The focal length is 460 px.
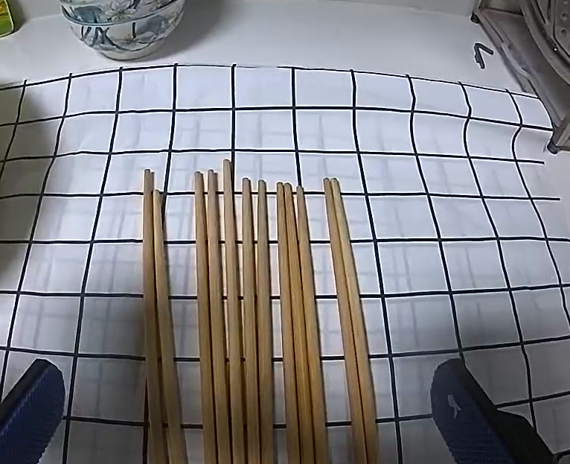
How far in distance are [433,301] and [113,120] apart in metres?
0.274

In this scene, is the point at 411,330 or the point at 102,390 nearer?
the point at 102,390

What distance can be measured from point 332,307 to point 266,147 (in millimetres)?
133

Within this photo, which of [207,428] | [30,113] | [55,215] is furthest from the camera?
[30,113]

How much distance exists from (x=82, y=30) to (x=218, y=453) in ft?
1.135

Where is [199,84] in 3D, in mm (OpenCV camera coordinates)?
(-66, -118, 348)

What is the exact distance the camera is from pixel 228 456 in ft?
0.734

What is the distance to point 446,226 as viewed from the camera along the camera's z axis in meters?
0.314

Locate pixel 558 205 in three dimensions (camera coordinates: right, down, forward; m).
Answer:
(0.228, -0.024, 0.332)

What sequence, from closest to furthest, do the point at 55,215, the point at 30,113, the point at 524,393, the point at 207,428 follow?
the point at 207,428 → the point at 524,393 → the point at 55,215 → the point at 30,113

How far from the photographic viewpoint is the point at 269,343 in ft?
0.848

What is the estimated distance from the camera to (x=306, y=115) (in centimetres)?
35.2

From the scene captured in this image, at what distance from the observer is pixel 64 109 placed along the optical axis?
341 mm

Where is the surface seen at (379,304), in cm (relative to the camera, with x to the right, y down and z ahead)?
(6.0, 4.5, 28.0)

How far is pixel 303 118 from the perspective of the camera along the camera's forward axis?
1.155 feet

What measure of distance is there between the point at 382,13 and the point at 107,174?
1.137 ft

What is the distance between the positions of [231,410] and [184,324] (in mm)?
59

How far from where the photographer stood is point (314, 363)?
25.3 centimetres

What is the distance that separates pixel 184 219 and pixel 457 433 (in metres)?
0.242

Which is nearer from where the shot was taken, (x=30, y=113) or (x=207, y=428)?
(x=207, y=428)

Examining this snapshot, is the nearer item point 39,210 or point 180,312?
point 180,312

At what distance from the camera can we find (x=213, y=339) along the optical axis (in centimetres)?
25.7

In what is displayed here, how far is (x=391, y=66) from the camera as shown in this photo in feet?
1.358
